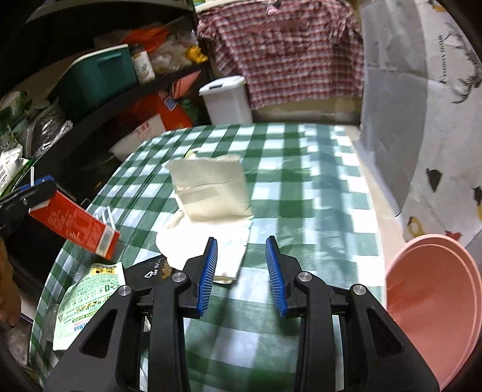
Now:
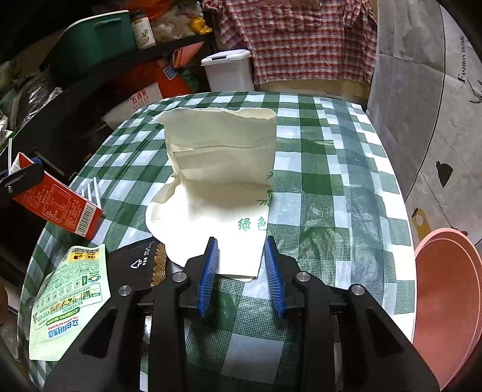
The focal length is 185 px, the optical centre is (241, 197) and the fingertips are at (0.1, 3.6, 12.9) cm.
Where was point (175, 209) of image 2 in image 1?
[180, 234]
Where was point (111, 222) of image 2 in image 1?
[125, 245]
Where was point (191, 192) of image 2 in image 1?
[191, 221]
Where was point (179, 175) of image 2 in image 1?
[183, 209]
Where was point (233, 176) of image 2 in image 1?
[221, 208]
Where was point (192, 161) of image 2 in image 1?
[191, 197]
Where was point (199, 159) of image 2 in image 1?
[197, 195]
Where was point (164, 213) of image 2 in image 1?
[170, 235]
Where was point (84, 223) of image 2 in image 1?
[103, 245]
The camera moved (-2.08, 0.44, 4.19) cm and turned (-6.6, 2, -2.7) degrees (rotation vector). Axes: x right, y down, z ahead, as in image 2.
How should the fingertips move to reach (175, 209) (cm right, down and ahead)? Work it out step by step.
Match in image 1: (180, 234)
Lens distortion: small
Without the rotation = (180, 234) rotated by (6.6, -2, 2.7) degrees = (173, 210)
Disparity in x = 173 − 175 = -2 px, too small to triangulate
Depth by eye ≈ 14.8 cm
Right of the camera ≈ -5.5 cm
Down from the camera ≈ 1.0 cm
Offset = (right, down, depth) − fingertips = (-5.5, 1.0, 14.8) − (0.1, 3.6, 12.9) = (-5.6, -2.6, 1.9) cm
Between the fingers? no
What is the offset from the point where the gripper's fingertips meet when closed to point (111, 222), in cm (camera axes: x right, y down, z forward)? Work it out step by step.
Match in image 1: (125, 245)
Lens distortion: too large to triangulate
Depth by eye ≈ 16.2 cm
Right of the camera ≈ -14.0 cm
Down from the camera ≈ 2.7 cm
Offset = (right, down, depth) − fingertips = (-14.0, 2.7, 16.2) − (0.1, 3.6, 12.9) = (-14.1, -0.9, 3.3) cm
Between the fingers? no
